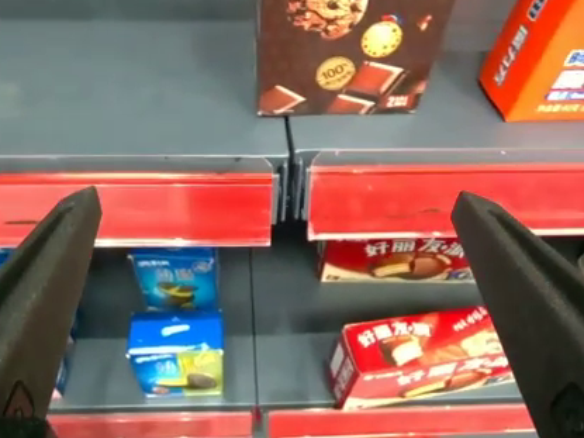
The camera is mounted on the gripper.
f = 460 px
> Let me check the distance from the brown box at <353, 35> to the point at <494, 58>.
3.7 inches or so.
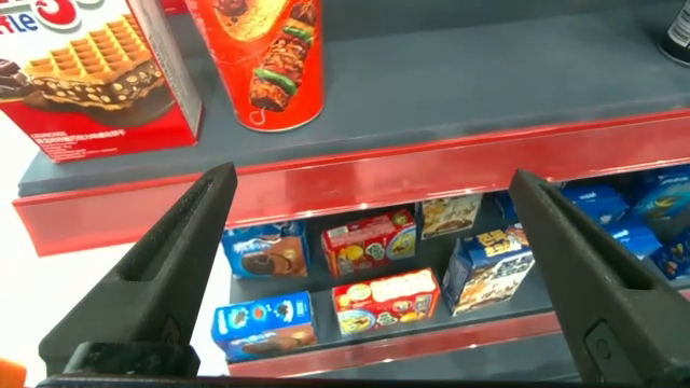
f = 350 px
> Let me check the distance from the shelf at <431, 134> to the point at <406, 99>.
1.5 inches or so.
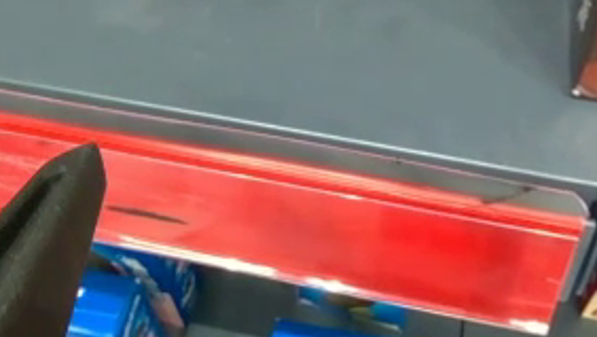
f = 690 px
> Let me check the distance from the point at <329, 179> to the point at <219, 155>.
1.3 inches or so.
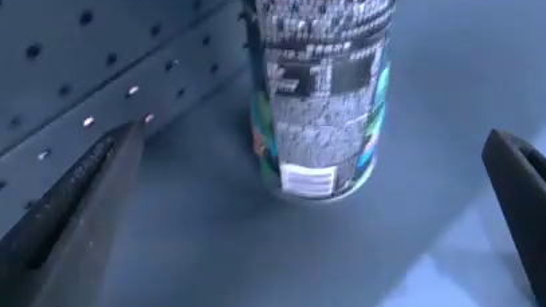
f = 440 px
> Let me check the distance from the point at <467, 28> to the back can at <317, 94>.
7.1 inches or so.
